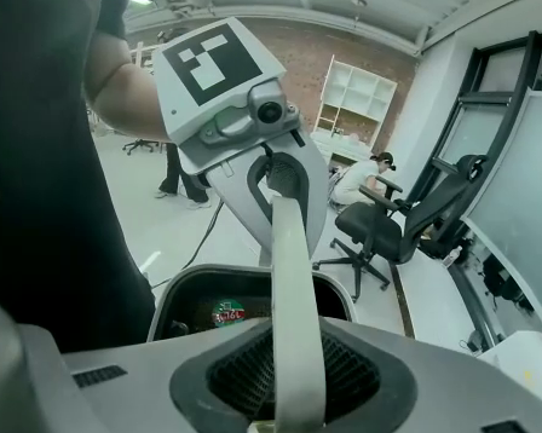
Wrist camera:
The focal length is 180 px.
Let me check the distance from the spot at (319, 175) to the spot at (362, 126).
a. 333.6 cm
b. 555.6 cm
a
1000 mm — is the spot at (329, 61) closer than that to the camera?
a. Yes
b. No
b
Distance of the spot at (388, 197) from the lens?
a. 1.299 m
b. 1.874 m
a
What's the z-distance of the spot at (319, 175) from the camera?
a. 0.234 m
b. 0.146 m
b
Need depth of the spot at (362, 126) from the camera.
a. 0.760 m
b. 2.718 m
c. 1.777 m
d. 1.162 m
b
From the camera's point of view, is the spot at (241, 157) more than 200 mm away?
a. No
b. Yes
a
